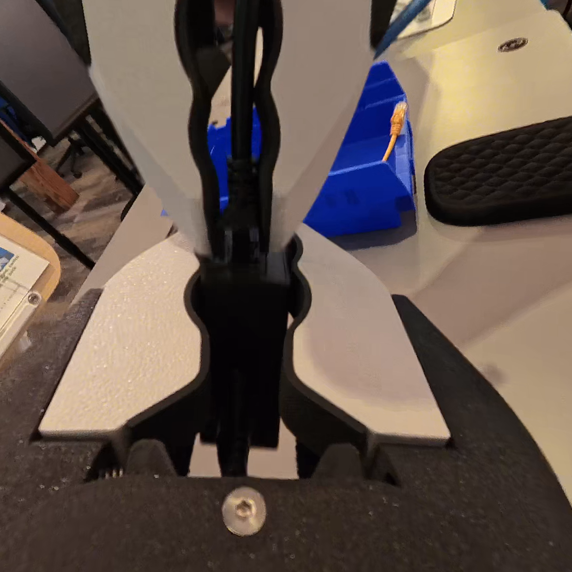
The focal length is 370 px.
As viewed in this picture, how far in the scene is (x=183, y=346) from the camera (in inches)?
3.07

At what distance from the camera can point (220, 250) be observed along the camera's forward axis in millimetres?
100

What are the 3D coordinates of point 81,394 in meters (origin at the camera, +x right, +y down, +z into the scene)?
(-0.038, 0.020, 0.067)

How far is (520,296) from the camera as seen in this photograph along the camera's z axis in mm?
335

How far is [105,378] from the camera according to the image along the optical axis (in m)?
0.07

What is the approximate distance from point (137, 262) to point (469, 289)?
328mm

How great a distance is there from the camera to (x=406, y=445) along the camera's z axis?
67mm

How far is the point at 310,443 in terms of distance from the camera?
0.08 m

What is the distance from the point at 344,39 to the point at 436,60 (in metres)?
0.66

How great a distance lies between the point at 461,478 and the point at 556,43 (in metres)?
0.66

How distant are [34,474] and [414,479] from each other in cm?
5.8

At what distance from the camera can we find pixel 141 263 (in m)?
0.10

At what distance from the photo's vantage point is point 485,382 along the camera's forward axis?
79 mm

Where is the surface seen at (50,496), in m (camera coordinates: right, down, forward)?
(-0.034, 0.030, 0.054)

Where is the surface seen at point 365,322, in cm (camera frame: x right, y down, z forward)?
(1.8, 0.8, 8.9)

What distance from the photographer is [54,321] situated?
6.390 ft

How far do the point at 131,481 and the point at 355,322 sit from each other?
0.06m
